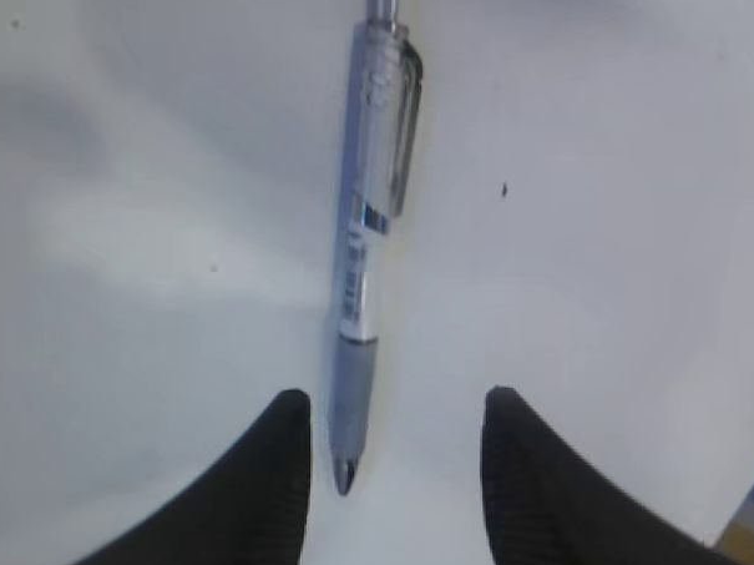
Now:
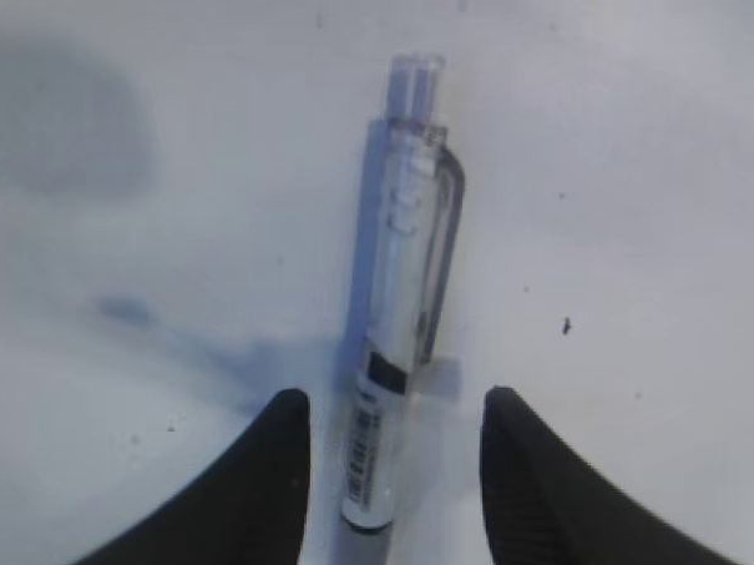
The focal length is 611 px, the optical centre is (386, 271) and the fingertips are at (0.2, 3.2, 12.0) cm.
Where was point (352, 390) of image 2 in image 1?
[344, 232]
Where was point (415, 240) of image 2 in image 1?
[387, 111]
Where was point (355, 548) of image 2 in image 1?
[351, 357]
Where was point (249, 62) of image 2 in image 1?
out of view
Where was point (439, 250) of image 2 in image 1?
[406, 124]
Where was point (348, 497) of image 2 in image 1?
[343, 316]
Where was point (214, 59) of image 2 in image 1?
out of view
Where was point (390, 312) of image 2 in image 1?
[371, 168]
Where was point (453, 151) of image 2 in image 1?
[413, 45]
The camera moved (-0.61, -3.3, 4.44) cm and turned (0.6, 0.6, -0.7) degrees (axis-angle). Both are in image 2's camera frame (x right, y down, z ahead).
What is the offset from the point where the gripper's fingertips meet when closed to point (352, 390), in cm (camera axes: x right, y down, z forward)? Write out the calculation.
Match in image 1: (344, 232)
Lens distortion: small
With the camera's turn undone = (344, 232) rotated by (-0.6, -0.6, 0.7) degrees = (338, 238)
Shift in y = 238 - 390 = -152 px
Pixels from centre = 238 - 271 = -33 px
Depth = (focal length × move down - pixels from centre × move ahead) / shift = (611 × (-3.3) - (-33) × 4.44) / (-152) = (-2016.3 - (-146.52)) / (-152) = -1869.78 / (-152) = 12.3 cm
Right of the camera = (x - centre x) × depth / focal length = (352 - 386) × 12.3 / 611 = -0.7 cm
Down from the camera = (y - centre y) × depth / focal length = (390 - 271) × 12.3 / 611 = 2.4 cm
From the fingertips = (right, down, depth) - fingertips = (-0.7, 2.4, 12.3) - (0.2, 3.2, 12.0) = (-0.9, -0.8, 0.3) cm
Between the fingers? maybe
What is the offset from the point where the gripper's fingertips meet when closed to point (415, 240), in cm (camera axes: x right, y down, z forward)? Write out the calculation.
Match in image 1: (387, 111)
Lens distortion: small
With the camera's turn undone = (387, 111) rotated by (-0.6, -0.6, 0.7) degrees = (383, 118)
Shift in y = 118 - 240 = -122 px
Pixels from centre = 118 - 271 = -153 px
Depth = (focal length × move down - pixels from centre × move ahead) / shift = (611 × (-3.3) - (-153) × 4.44) / (-122) = (-2016.3 - (-679.32)) / (-122) = -1336.98 / (-122) = 11.0 cm
Right of the camera = (x - centre x) × depth / focal length = (415 - 386) × 11.0 / 611 = 0.5 cm
Down from the camera = (y - centre y) × depth / focal length = (240 - 271) × 11.0 / 611 = -0.6 cm
From the fingertips = (right, down, depth) - fingertips = (0.5, -0.6, 11.0) - (0.2, 3.2, 12.0) = (0.3, -3.8, -1.0) cm
Between the fingers? no
